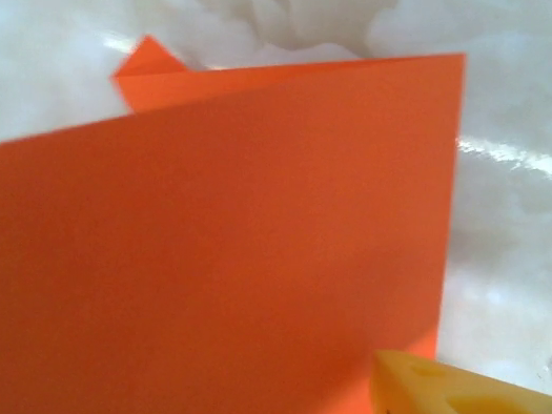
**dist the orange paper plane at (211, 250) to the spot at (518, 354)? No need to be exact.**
Straight line: 12 cm.

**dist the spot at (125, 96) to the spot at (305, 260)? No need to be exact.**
Straight line: 8 cm.

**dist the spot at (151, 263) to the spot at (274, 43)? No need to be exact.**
Straight line: 8 cm.

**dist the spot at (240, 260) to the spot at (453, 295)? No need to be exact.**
Straight line: 9 cm.

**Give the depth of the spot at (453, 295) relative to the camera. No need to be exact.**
Its depth is about 13 cm.

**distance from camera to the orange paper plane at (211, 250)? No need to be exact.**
I'd estimate 6 cm.

